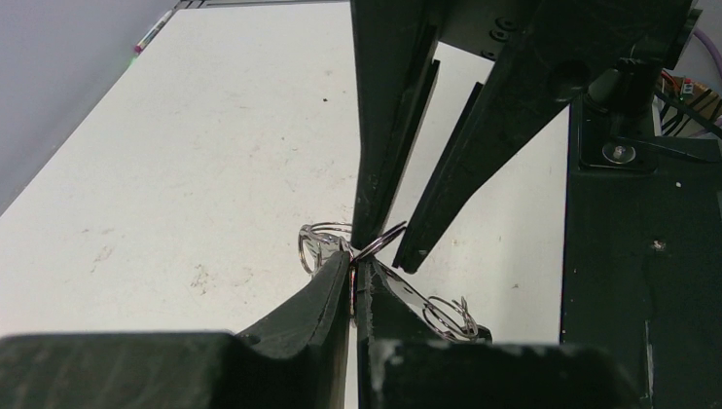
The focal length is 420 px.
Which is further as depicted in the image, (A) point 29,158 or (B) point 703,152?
(A) point 29,158

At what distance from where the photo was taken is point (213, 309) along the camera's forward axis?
42.2cm

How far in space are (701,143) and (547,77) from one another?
1.435ft

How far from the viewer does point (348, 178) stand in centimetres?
48.4

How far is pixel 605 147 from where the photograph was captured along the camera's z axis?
42.7 cm

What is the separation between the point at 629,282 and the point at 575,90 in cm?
32.8

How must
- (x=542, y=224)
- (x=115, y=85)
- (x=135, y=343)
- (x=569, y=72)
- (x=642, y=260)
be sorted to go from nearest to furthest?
(x=135, y=343)
(x=569, y=72)
(x=642, y=260)
(x=542, y=224)
(x=115, y=85)

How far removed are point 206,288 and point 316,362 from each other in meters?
0.41

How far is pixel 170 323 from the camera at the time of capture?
423 millimetres

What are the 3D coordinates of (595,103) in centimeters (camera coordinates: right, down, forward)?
(25.3, -10.8, 44.8)

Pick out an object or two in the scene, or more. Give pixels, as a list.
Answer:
- keyring (404, 287)

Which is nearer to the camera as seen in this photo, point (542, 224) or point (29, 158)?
point (542, 224)

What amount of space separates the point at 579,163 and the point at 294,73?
1.336 ft

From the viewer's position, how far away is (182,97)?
651mm

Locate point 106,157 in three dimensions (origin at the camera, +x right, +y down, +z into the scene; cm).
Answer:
(-36.3, -6.7, 60.6)

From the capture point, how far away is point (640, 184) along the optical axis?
397 mm

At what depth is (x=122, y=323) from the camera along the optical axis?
17.09 inches

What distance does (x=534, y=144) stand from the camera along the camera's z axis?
1.501 ft
